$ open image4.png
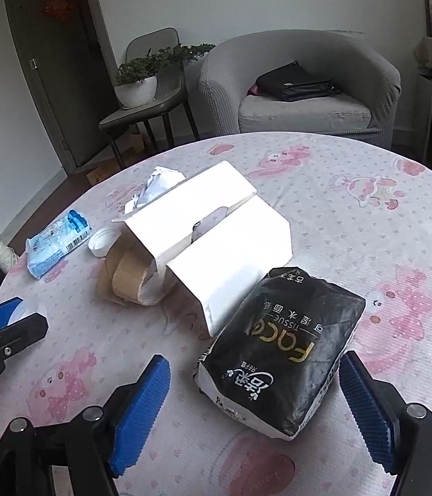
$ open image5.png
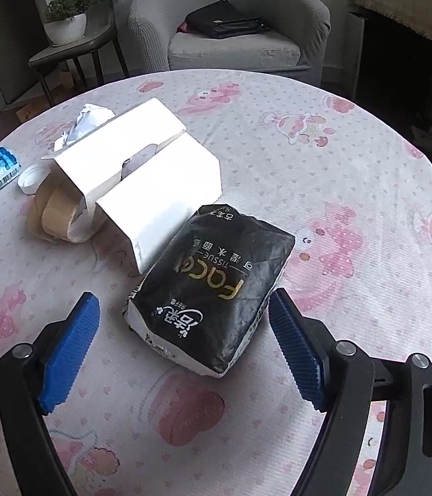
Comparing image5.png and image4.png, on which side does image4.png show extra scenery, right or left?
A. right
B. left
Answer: B
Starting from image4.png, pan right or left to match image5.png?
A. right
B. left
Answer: A
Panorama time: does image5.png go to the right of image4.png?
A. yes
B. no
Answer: A
